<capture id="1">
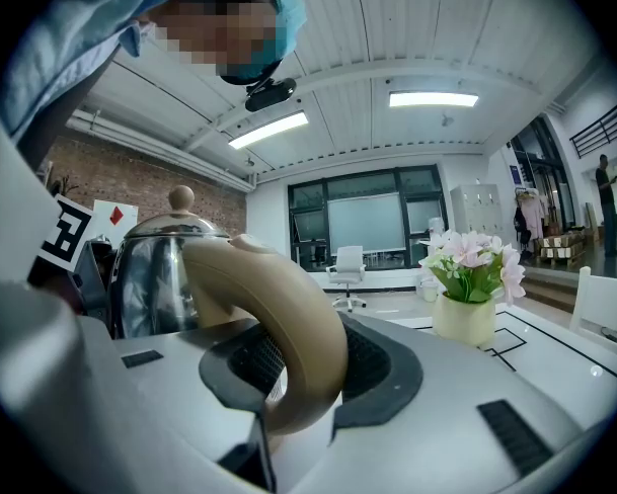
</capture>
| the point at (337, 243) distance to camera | 3.3 m |
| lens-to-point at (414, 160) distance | 2.5 m |
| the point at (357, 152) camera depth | 2.7 m |
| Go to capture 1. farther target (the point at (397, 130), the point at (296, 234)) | the point at (296, 234) |
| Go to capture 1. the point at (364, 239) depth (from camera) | 3.1 m |
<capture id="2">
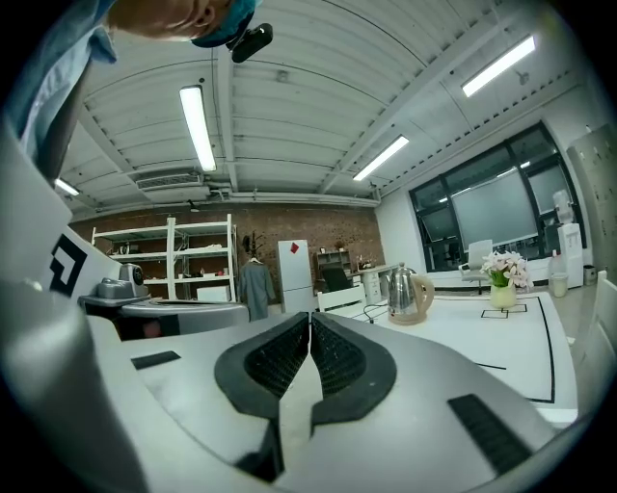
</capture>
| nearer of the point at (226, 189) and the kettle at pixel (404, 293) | the kettle at pixel (404, 293) |
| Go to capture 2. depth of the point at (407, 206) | 3.2 m |
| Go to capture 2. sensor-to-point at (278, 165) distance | 2.5 m |
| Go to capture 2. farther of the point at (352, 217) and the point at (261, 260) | the point at (352, 217) |
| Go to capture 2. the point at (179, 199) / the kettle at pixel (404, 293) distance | 3.6 m |
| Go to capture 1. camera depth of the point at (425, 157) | 2.3 m |
